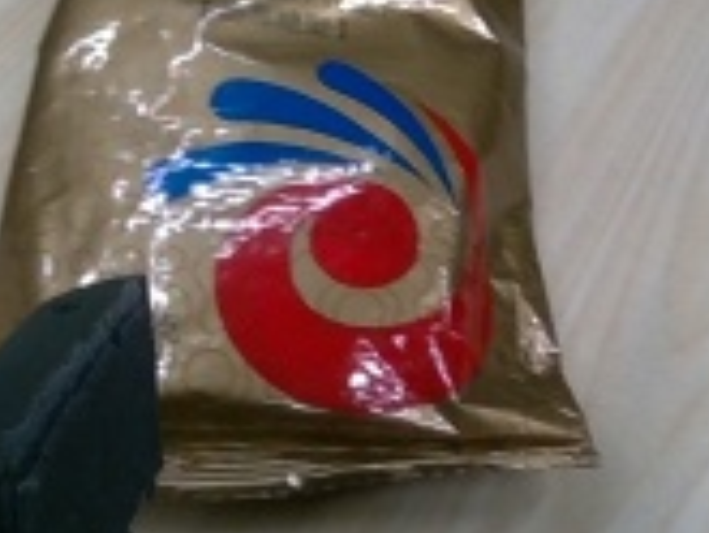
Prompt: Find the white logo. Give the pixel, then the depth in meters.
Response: Can't see any white logo.

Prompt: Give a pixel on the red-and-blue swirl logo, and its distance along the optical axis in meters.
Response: (307, 131), 0.15 m

